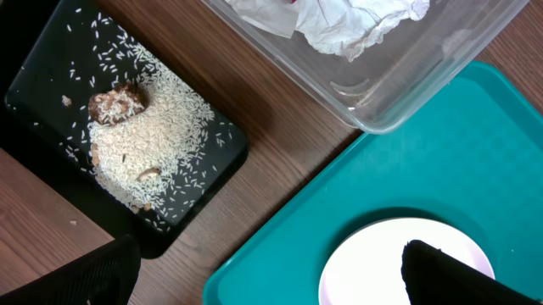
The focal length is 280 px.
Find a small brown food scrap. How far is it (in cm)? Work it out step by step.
Location: (115, 105)
Opposite edges: (112, 90), (124, 119)
Size in the image = √((124 − 112)² + (119 − 90)²) = 31 px
Actual size ≈ 3.2 cm
Distance from the camera = focal length × actual size ÷ size in the image = 280 × 3.2 ÷ 31 = 28.9 cm
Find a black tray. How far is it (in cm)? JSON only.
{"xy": [36, 62], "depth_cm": 30.8}
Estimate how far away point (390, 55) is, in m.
0.27
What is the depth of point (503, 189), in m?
0.29
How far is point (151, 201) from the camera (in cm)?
32.9
